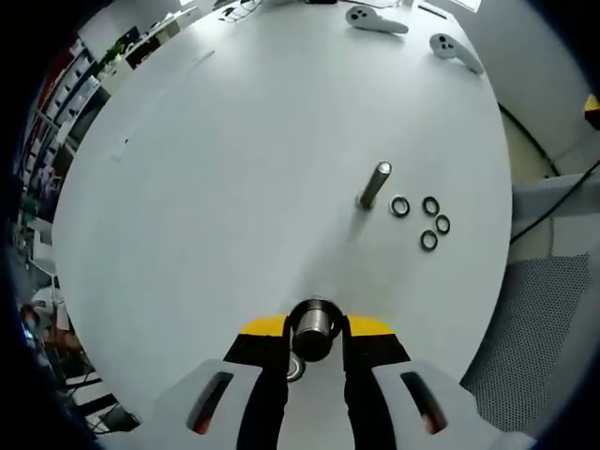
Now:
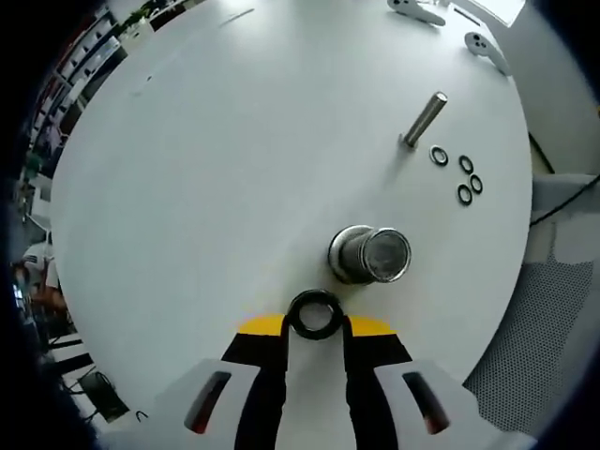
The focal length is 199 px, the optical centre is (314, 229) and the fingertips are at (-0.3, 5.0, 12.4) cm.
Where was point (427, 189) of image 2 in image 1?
[388, 244]
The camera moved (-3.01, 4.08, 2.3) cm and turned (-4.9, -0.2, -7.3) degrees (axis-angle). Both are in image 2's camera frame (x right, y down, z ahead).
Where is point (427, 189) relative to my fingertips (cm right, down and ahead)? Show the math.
In image 1: (388, 244)
Lens distortion: too large to triangulate
Depth by eye: about 14.1 cm
Right of the camera: about 9.3 cm
Down from the camera: about -3.2 cm
Offset = (right, down, depth) - fingertips = (9.3, -3.2, 14.1) - (-0.3, 5.0, 12.4) = (9.6, -8.2, 1.7) cm
Would closing now pinch that exact spot? no
